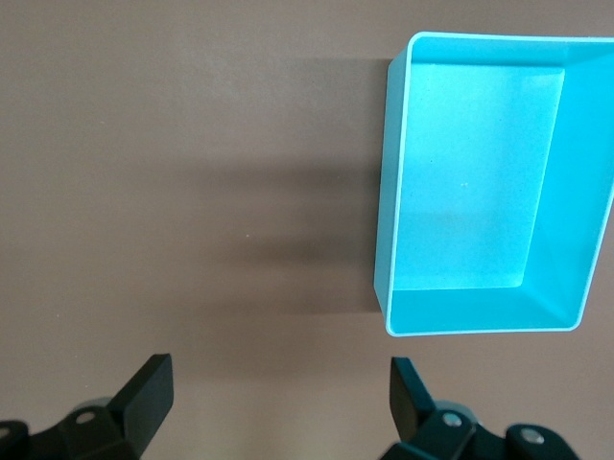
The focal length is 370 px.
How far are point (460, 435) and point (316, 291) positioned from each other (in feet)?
1.392

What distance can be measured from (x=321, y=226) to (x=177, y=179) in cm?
19.3

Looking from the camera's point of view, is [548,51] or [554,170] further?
[554,170]

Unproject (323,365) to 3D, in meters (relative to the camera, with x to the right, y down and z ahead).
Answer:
(0.021, 0.201, 0.554)

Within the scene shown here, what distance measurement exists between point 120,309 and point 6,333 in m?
0.158

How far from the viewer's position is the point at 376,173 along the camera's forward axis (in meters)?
0.482

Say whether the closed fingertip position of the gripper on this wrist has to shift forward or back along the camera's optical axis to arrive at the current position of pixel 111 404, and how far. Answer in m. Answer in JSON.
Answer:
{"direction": "back", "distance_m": 0.049}

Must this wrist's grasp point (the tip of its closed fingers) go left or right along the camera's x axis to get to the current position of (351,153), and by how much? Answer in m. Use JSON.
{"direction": "right", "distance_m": 0.064}

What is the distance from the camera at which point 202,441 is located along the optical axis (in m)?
0.576

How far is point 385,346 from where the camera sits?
1.816 ft

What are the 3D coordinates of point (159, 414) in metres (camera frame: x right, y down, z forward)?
(-0.056, 0.069, 0.139)

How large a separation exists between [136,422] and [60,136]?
1.433ft

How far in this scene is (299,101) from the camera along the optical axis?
17.69 inches

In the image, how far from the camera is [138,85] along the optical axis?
0.430m

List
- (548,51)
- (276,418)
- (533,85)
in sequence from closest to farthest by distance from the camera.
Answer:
1. (548,51)
2. (533,85)
3. (276,418)

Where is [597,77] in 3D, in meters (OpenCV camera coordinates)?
(0.329, -0.177, 0.421)

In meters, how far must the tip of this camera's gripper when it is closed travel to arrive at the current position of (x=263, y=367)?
0.413

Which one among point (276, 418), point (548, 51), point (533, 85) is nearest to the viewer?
point (548, 51)

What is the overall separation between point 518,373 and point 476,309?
0.660ft

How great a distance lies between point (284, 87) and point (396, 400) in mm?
391

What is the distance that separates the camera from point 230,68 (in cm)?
43.3

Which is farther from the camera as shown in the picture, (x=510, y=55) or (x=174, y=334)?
(x=174, y=334)

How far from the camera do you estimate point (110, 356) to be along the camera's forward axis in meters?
0.523

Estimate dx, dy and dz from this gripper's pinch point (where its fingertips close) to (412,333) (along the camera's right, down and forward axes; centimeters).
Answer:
(13.0, 5.8, 26.7)

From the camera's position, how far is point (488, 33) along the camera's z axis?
44.5 cm

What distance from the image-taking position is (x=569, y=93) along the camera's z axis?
1.503ft

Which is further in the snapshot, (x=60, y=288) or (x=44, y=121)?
(x=60, y=288)
